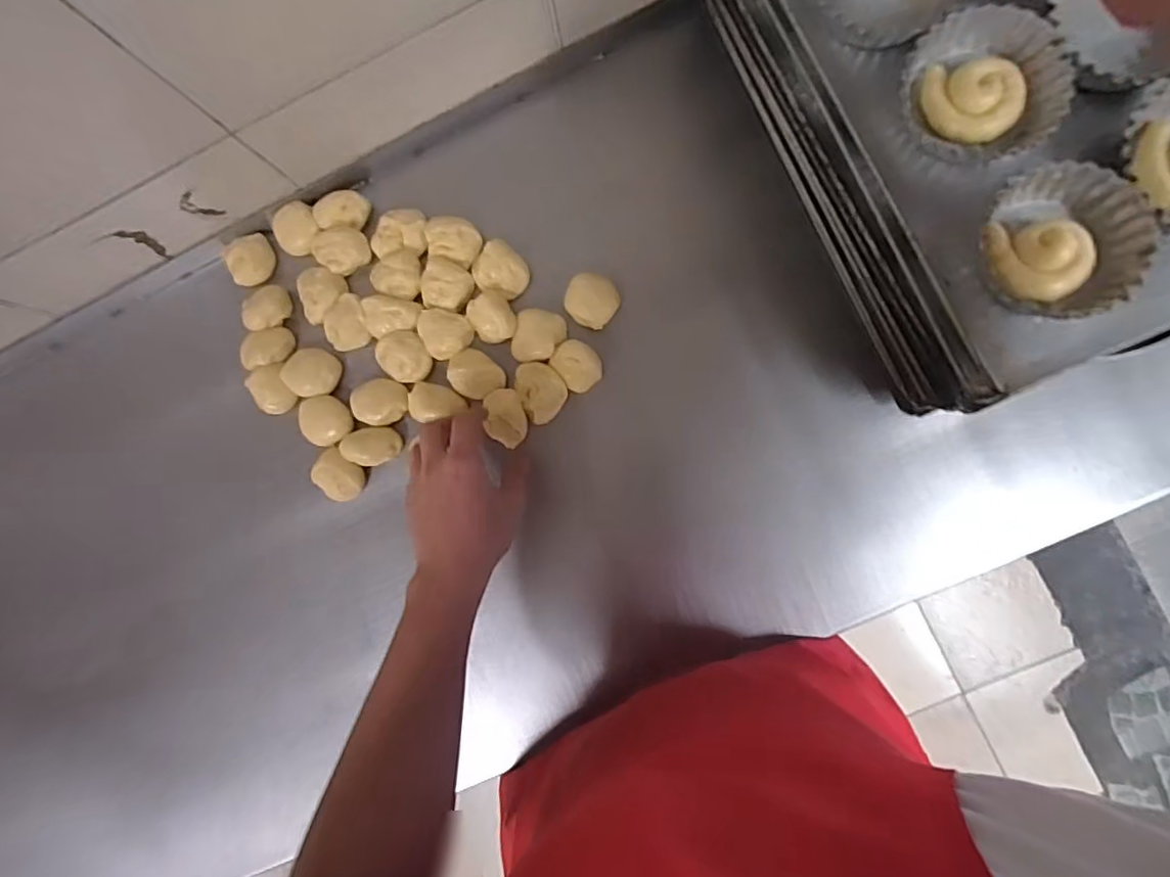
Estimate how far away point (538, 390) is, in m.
0.553
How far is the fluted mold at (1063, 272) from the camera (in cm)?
37.1
